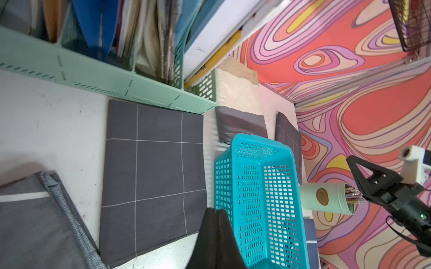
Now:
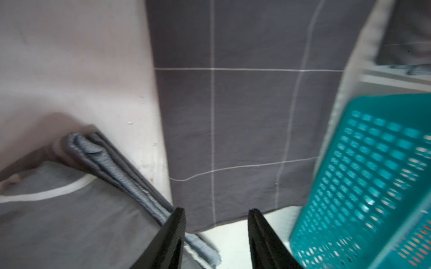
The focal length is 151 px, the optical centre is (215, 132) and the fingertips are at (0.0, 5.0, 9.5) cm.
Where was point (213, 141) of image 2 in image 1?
[136, 178]
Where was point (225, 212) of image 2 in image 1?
[145, 240]
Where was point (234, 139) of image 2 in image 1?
[150, 177]
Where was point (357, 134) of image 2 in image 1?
[222, 171]
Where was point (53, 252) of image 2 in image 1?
out of view
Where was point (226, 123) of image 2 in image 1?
[144, 167]
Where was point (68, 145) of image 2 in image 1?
[40, 175]
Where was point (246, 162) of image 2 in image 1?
[159, 194]
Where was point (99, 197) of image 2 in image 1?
[49, 209]
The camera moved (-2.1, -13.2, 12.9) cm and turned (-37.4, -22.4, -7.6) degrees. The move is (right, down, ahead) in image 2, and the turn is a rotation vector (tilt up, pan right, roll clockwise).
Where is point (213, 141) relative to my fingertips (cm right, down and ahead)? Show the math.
Same point in image 1: (136, 178)
Lens distortion: small, but non-square pixels can throw off triangulation
Depth by eye ~ 15.2 cm
Right of the camera = (x - centre x) * depth / focal length = (213 - 215) * 15.2 / 151 = -0.2 cm
Down from the camera = (y - centre y) * depth / focal length = (141 - 132) * 15.2 / 151 = 0.9 cm
Offset = (right, down, depth) - fingertips = (-0.2, 0.9, 15.2) - (0.0, 5.0, 9.5) = (-0.2, -4.1, 5.7) cm
If I closed now, would that point be between the fingertips? no
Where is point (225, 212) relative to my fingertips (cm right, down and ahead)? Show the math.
Same point in image 1: (145, 240)
Lens distortion: small
Corrected for the turn = (145, 240) rotated by (37.4, 22.4, 7.6) degrees = (211, 119)
Disparity in y = 119 - 212 = -93 px
Pixels from centre = 119 - 132 = -13 px
Depth = (focal length * move down - pixels from centre * move ahead) / disparity = (151 * (-13.2) - (-13) * 12.9) / (-93) = (-1993.2 - (-167.7)) / (-93) = -1825.5 / (-93) = 19.6 cm
Right of the camera ~ 1.3 cm
Down from the camera ~ 9.7 cm
Offset = (right, down, depth) - fingertips = (1.3, 9.7, 19.6) - (0.0, 5.0, 9.5) = (1.3, 4.7, 10.1) cm
If I closed now, would that point be between the fingertips? no
